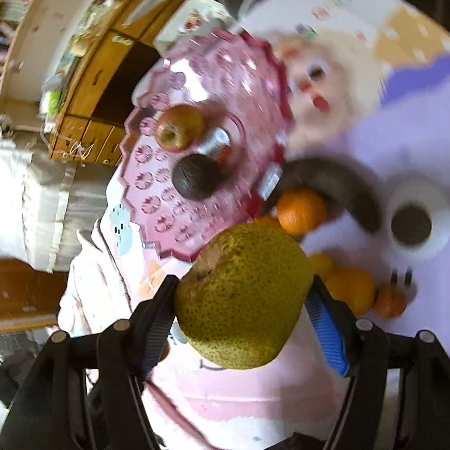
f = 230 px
1. Suppose the frame were flipped horizontally; would the large orange at x=301, y=208 then be rightward of the brown fruit at x=390, y=303?
yes
2. Should the camera swing left or right to carry the brown fruit at x=390, y=303 away from the centre of the view?
left
3. Would the test x > width / 2 evaluate to true for the large orange at x=301, y=208?
yes
4. Of the brown fruit at x=390, y=303 and the dark avocado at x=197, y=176, is the brown fruit at x=390, y=303 the one that isn't nearer the camera?
no
5. Is a small cleared corner of the counter enough for the dark avocado if it's enough for the brown fruit at x=390, y=303?
no
6. Suppose a drawer is sized exactly for the dark avocado. Could the brown fruit at x=390, y=303 go in it?
yes
